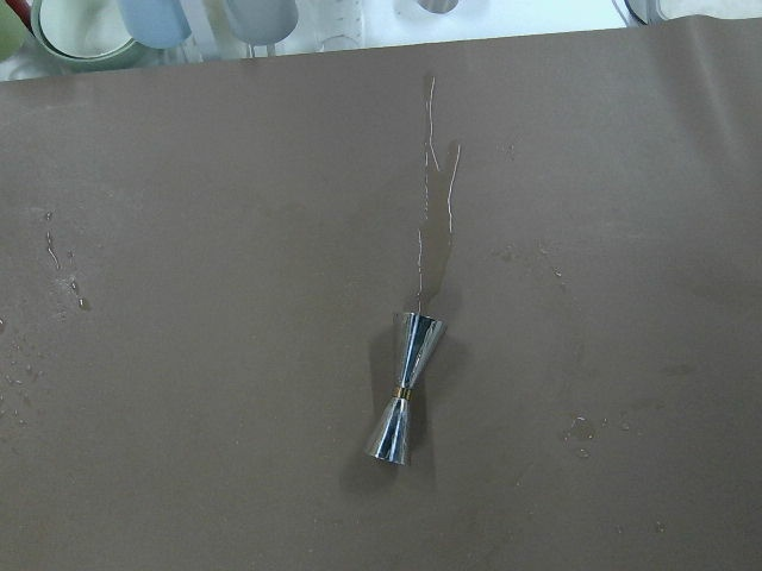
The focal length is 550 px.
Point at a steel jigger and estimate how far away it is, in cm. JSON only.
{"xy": [422, 332], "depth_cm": 46.0}
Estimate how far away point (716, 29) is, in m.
0.57
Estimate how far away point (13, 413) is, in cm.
46.0
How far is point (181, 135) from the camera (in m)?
0.53
